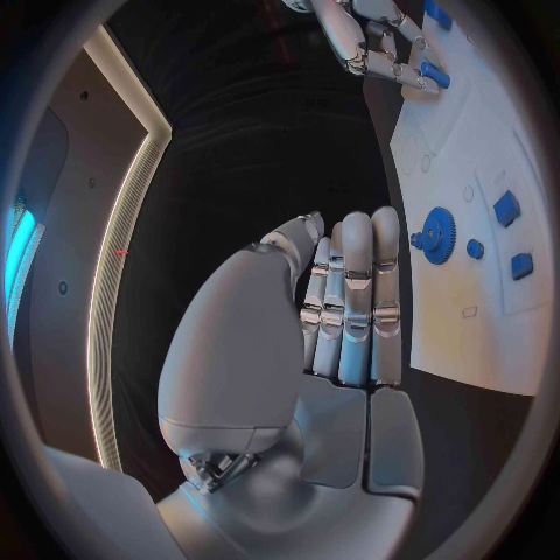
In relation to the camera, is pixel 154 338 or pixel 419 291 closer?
pixel 419 291

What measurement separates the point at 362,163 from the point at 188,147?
1408mm

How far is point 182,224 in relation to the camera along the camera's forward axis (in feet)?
2.959

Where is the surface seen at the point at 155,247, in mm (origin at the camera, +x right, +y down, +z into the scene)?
(-926, -190, 927)

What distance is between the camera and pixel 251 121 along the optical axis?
95.2 centimetres

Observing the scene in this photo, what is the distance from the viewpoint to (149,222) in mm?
1001

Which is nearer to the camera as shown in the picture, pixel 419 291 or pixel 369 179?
pixel 419 291

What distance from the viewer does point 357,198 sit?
2.257ft

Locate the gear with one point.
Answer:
(439,235)

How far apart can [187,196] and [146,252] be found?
0.480 m

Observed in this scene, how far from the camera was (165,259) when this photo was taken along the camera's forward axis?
88.4 cm

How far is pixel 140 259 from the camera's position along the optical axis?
37.19 inches

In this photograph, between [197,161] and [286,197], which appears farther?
[197,161]

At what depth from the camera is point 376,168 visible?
2.299 feet

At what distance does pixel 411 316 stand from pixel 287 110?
126.8 centimetres

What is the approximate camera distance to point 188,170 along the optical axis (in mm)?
1005

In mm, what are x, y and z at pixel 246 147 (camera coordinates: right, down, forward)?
(-239, -713, 904)

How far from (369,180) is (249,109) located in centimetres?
105.7
